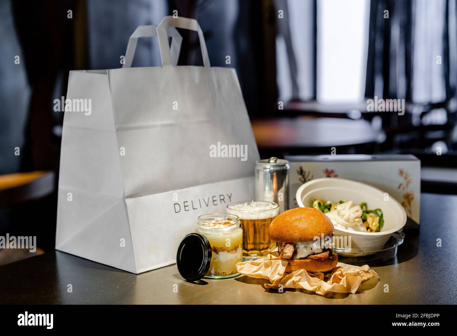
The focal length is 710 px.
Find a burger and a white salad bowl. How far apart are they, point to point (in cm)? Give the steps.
Burger: at (304, 239), depth ≈ 105.0 cm
White salad bowl: at (356, 197), depth ≈ 126.6 cm
Difference across the image ≈ 12.9 cm
Depth difference = 126.6 - 105.0 = 21.6 cm
Total distance = sqrt(difference across the image^2 + depth difference^2) = sqrt(12.9^2 + 21.6^2) = 25.2 cm
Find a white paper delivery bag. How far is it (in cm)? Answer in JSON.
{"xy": [150, 155], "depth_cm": 113.5}
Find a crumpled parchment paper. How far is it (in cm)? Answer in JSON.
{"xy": [307, 279], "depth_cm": 104.5}
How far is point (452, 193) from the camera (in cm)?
164.4
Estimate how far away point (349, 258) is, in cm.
116.8
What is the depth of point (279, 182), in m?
1.216
